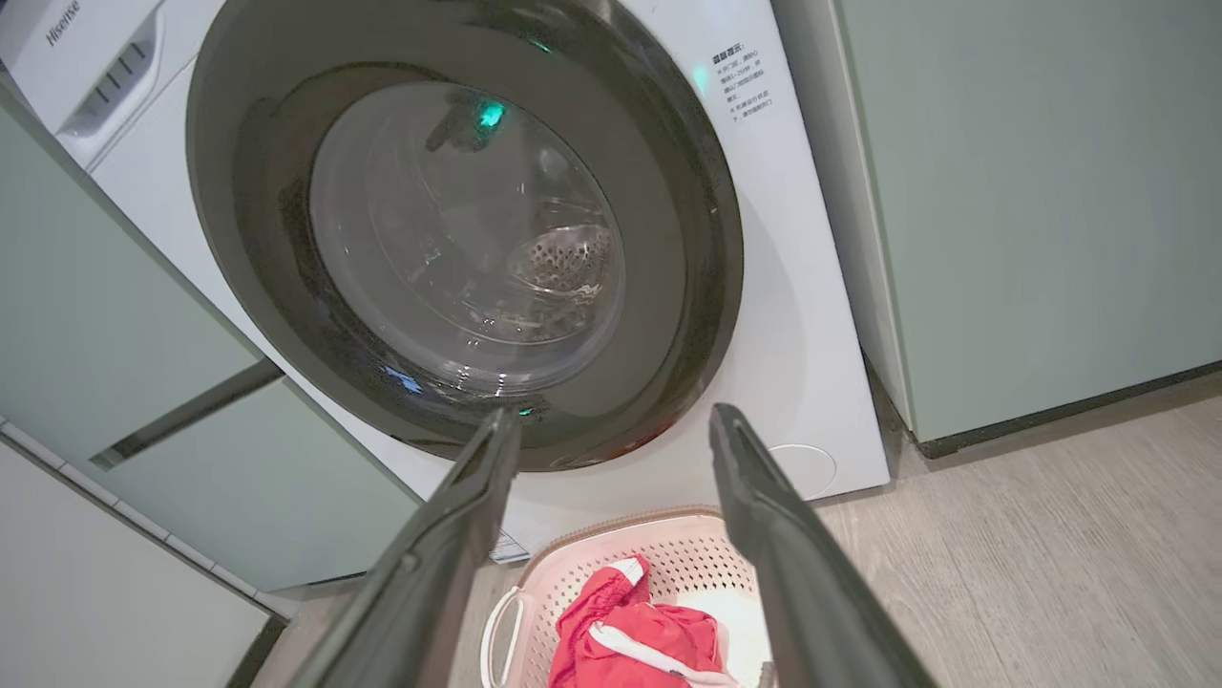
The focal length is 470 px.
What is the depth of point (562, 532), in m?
0.691
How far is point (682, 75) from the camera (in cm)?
30.0
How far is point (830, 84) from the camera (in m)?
0.336
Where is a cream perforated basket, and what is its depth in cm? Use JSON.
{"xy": [702, 576], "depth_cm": 57.0}
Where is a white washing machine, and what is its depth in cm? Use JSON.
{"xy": [481, 197], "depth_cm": 42.8}
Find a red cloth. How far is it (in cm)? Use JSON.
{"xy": [676, 629], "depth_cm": 47.5}
